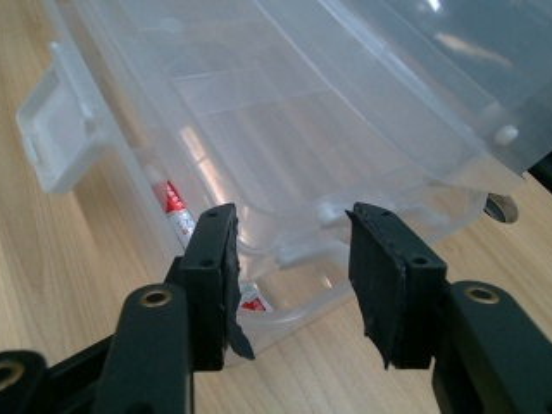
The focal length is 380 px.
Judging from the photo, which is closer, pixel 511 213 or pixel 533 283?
pixel 533 283

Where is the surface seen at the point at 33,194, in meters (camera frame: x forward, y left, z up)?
(0.250, 0.167, 0.009)

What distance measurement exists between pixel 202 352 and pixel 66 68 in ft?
0.597

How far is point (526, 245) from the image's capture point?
35.8cm

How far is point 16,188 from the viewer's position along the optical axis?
9.80 inches

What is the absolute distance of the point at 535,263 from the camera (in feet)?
1.138

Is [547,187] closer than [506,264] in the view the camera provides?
No

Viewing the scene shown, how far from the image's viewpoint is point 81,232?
0.802 ft

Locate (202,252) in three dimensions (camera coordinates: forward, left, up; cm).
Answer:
(7.8, 1.5, -1.0)

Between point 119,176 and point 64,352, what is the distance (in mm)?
127

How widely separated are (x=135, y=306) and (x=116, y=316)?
0.178m

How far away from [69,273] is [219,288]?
0.196 metres

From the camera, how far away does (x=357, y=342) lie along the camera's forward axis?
0.256m

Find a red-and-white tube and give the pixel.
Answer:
[175, 202]

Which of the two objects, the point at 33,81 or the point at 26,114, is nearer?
the point at 26,114

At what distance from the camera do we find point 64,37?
0.206 metres

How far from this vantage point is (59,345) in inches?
8.01

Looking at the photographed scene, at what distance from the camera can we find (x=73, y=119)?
196 millimetres
